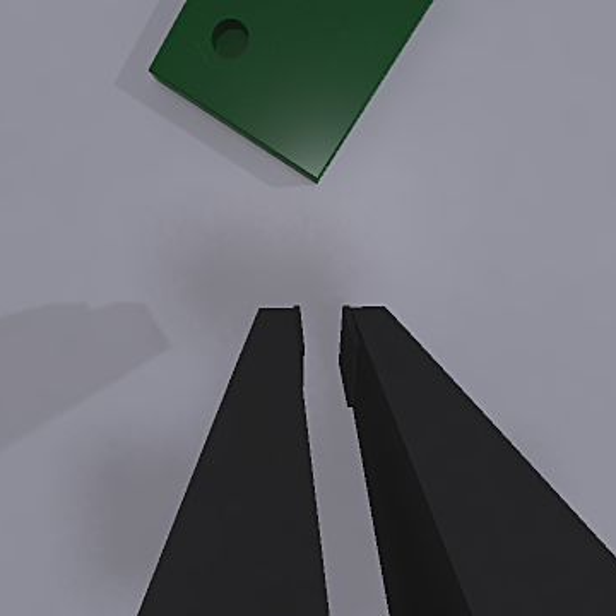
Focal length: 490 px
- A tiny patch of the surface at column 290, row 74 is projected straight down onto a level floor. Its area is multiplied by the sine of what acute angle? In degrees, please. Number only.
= 90
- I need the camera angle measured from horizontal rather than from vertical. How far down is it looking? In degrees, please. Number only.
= 82
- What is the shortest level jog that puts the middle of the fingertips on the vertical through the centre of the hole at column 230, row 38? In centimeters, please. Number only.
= 7
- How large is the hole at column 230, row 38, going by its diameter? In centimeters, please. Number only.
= 1
